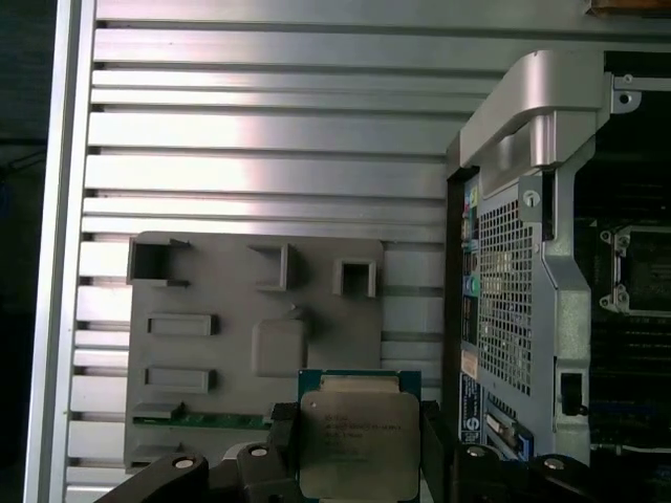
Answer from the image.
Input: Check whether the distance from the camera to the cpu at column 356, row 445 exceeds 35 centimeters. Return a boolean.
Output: false
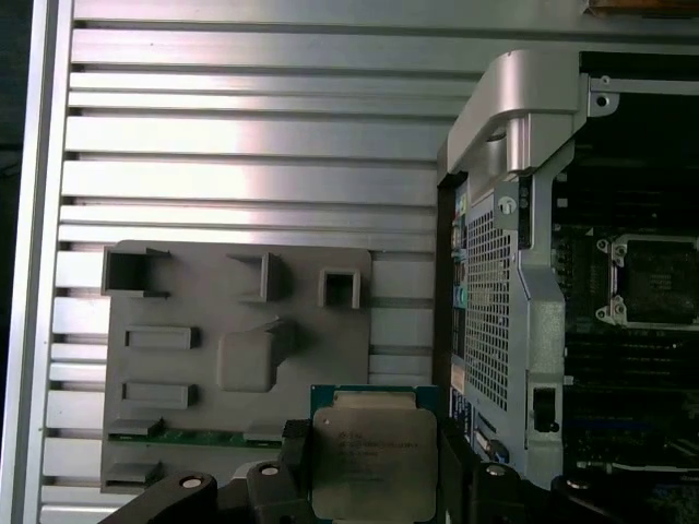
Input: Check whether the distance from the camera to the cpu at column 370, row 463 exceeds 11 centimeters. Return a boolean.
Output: true
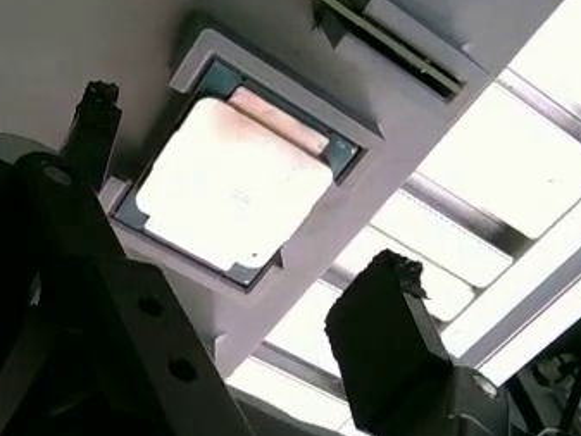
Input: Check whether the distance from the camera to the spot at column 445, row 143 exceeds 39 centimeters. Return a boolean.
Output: false
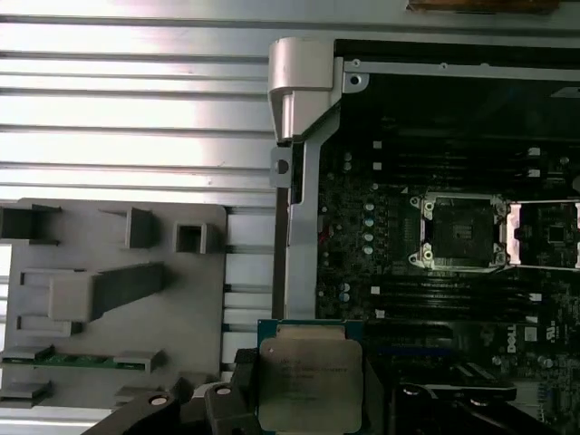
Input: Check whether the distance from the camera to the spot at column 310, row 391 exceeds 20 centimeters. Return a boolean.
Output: false
